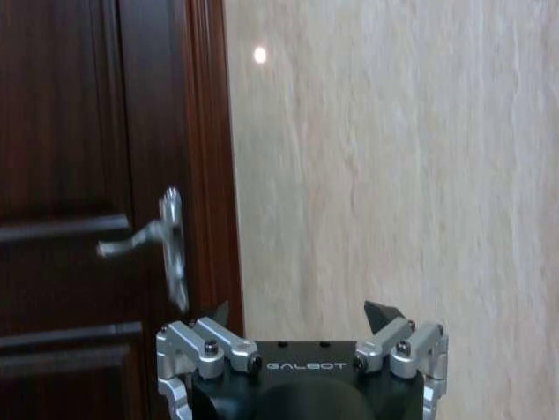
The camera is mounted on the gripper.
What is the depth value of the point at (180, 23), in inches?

14.7

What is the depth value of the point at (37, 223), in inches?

19.3

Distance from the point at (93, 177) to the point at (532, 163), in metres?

0.668

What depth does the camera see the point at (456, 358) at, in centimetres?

40.0

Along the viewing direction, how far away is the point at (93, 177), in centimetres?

48.8

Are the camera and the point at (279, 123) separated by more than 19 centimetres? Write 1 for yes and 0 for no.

1

